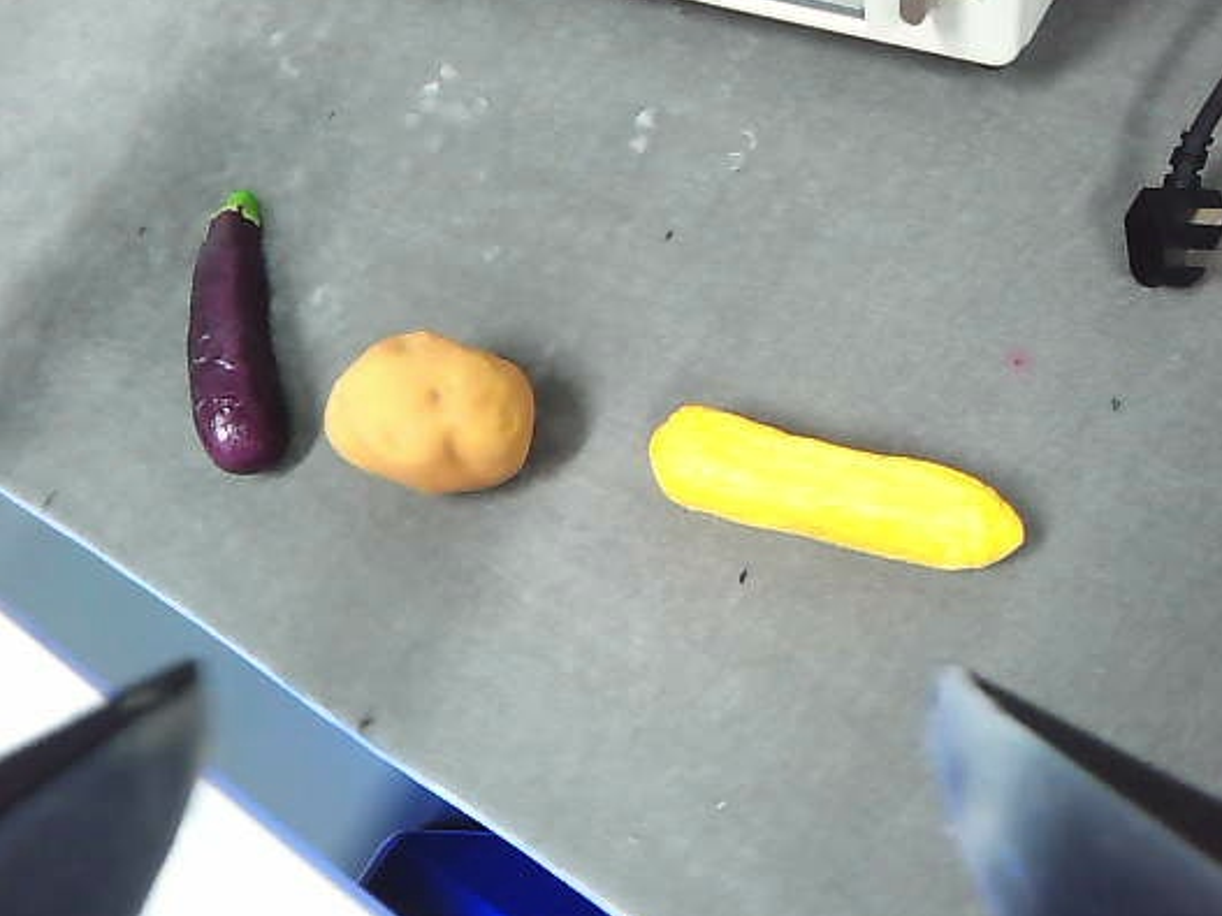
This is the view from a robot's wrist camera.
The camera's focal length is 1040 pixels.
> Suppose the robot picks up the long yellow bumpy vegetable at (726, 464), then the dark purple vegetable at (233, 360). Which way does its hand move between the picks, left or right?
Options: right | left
left
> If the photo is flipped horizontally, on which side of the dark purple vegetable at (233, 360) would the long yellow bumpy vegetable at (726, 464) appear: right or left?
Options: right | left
left
